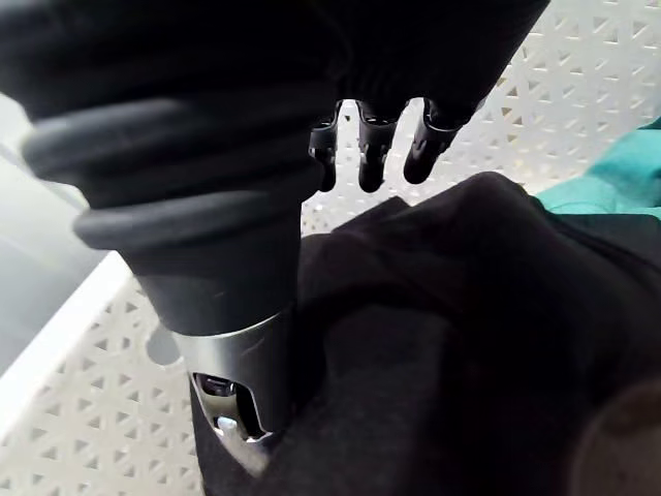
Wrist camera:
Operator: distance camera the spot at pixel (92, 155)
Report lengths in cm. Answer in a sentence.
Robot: From the viewpoint of this photo, the spot at pixel (92, 155) is 5 cm away.
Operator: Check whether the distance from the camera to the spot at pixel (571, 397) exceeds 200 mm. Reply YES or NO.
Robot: NO.
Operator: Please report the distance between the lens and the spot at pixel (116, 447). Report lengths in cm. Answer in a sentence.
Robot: Looking through the camera, the spot at pixel (116, 447) is about 13 cm away.
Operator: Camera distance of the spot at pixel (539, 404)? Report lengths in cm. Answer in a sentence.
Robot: Seen from the camera, the spot at pixel (539, 404) lies at a depth of 8 cm.
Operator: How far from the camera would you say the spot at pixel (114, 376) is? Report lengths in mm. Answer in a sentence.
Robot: From where the picture was taken, the spot at pixel (114, 376) is about 133 mm away.
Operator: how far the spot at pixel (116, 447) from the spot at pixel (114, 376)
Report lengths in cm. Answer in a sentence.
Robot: Measured in 3D, the distance from the spot at pixel (116, 447) to the spot at pixel (114, 376) is 3 cm.
